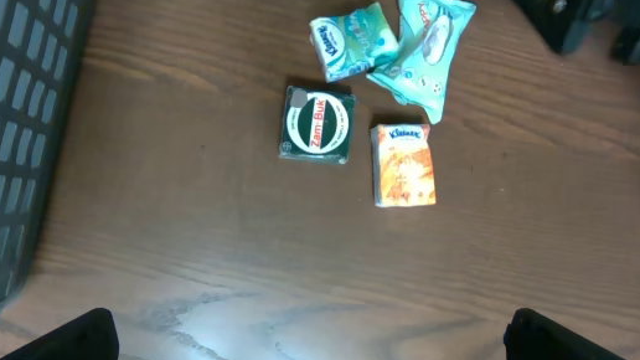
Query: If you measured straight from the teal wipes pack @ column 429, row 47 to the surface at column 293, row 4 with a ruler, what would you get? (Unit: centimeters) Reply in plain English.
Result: Straight line: 13.8cm.
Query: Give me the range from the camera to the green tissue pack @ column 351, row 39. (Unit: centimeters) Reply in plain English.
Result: The green tissue pack @ column 351, row 39 sits about 36.2cm away.
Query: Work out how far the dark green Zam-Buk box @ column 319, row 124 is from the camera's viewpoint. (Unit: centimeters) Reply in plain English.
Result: It's about 36.3cm away.
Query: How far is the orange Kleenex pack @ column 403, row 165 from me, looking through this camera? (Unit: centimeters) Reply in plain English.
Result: 35.9cm.
